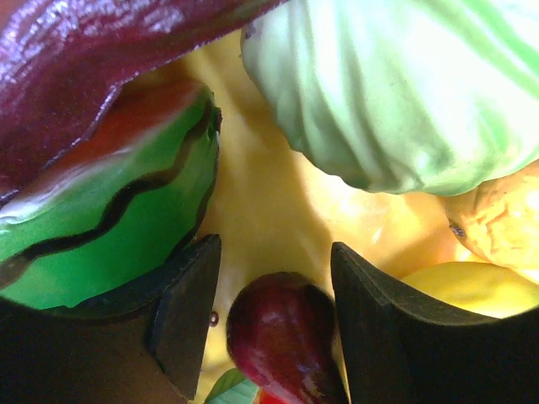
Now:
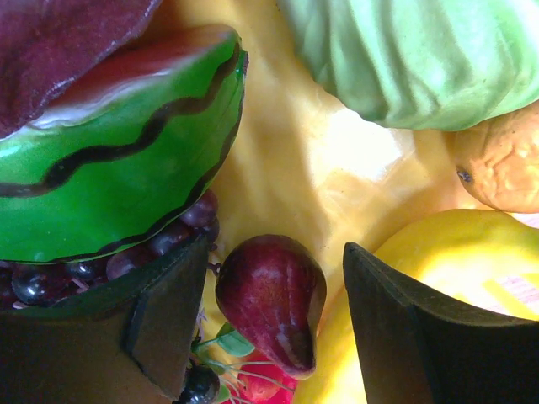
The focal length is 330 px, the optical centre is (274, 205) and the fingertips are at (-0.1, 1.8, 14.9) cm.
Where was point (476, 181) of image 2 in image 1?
[469, 237]
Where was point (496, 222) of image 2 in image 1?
[498, 277]
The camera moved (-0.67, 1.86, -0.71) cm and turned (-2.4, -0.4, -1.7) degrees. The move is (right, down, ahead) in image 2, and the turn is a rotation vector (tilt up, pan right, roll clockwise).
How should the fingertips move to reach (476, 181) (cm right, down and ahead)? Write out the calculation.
Same point in image 1: (469, 237)
Lens distortion: small
With the camera's turn undone = (469, 237) rotated by (2.4, 0.4, 1.7) degrees = (471, 229)
Disparity in y = 229 - 181 = 48 px
Pixels from centre = 229 - 205 = 24 px
Depth = (focal length * move down - pixels from centre * move ahead) / disparity = (330 * 1.86 - 24 * (-0.71)) / 48 = (613.8 - (-17.04)) / 48 = 630.84 / 48 = 13.1 cm
Right of the camera = (x - centre x) * depth / focal length = (476 - 274) * 13.1 / 330 = 8.0 cm
Down from the camera = (y - centre y) * depth / focal length = (181 - 205) * 13.1 / 330 = -1.0 cm
From the fingertips = (right, down, depth) - fingertips = (8.0, -1.0, 13.1) - (-0.1, 1.8, 14.9) = (8.1, -2.8, -1.8) cm
Would closing now pinch that exact spot? no
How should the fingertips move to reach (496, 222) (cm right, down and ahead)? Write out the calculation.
Same point in image 1: (498, 277)
Lens distortion: small
With the camera's turn undone = (498, 277) rotated by (2.4, 0.4, 1.7) degrees = (497, 270)
Disparity in y = 270 - 222 = 48 px
Pixels from centre = 270 - 205 = 65 px
Depth = (focal length * move down - pixels from centre * move ahead) / disparity = (330 * 1.86 - 65 * (-0.71)) / 48 = (613.8 - (-46.15)) / 48 = 659.95 / 48 = 13.7 cm
Right of the camera = (x - centre x) * depth / focal length = (496 - 274) * 13.7 / 330 = 9.2 cm
Down from the camera = (y - centre y) * depth / focal length = (222 - 205) * 13.7 / 330 = 0.7 cm
From the fingertips = (right, down, depth) - fingertips = (9.2, 0.7, 13.7) - (-0.1, 1.8, 14.9) = (9.3, -1.1, -1.2) cm
Would closing now pinch that exact spot? no
